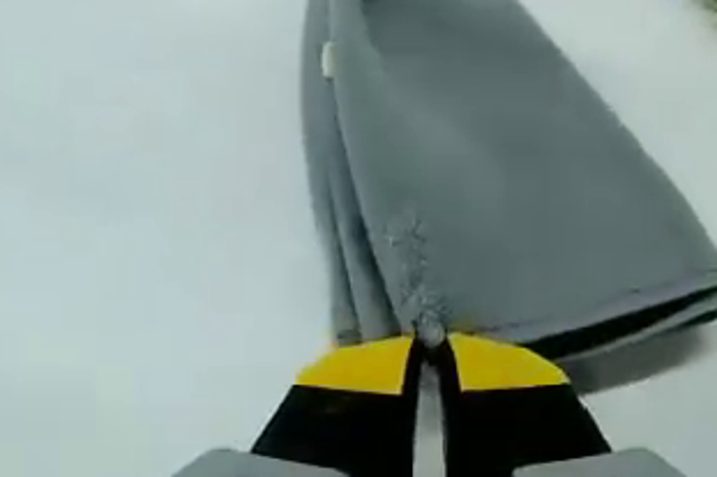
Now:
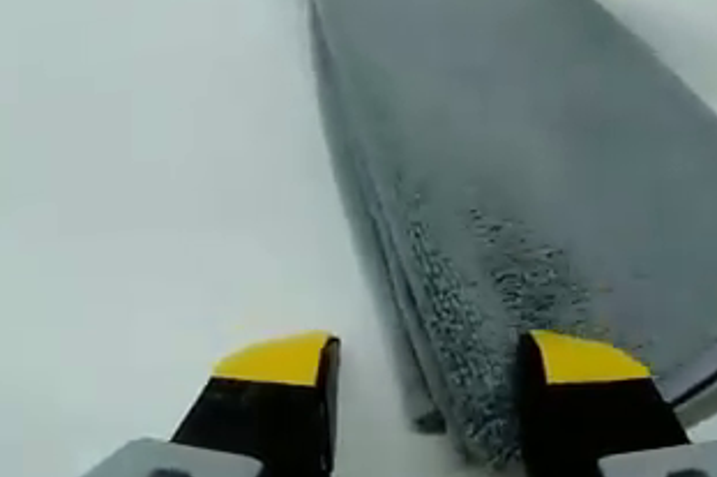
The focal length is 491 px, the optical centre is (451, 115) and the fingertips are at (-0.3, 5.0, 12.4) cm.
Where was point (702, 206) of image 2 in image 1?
[600, 214]
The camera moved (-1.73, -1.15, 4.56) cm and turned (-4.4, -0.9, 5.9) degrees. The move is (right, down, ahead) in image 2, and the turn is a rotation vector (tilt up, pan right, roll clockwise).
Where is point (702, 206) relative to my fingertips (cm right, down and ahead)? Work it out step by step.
In image 1: (600, 214)
Lens distortion: too large to triangulate
Depth ≈ 15.3 cm
Right of the camera ≈ 8.8 cm
Down from the camera ≈ 3.2 cm
From the fingertips = (right, down, depth) − fingertips = (8.8, 3.2, 15.3) − (-0.3, 5.0, 12.4) = (9.1, -1.8, 2.9) cm
Between the fingers? no
